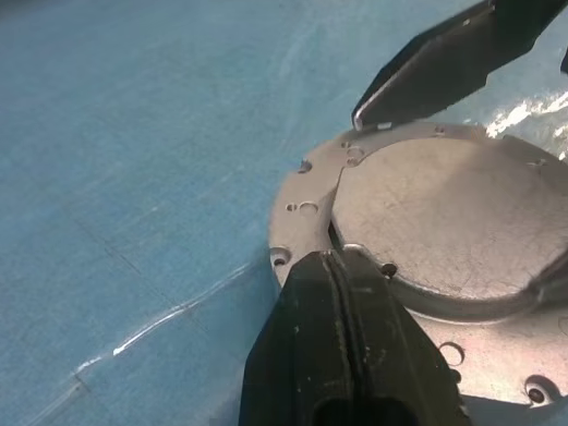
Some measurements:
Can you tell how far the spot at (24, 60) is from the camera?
22.1 cm
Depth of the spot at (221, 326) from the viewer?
13.0 cm
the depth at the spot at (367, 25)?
24.5 cm
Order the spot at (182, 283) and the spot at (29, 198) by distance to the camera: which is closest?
the spot at (182, 283)
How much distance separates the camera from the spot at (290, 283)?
8.2 cm
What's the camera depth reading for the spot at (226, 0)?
26.2 cm
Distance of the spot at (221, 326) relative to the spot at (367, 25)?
19.3 cm
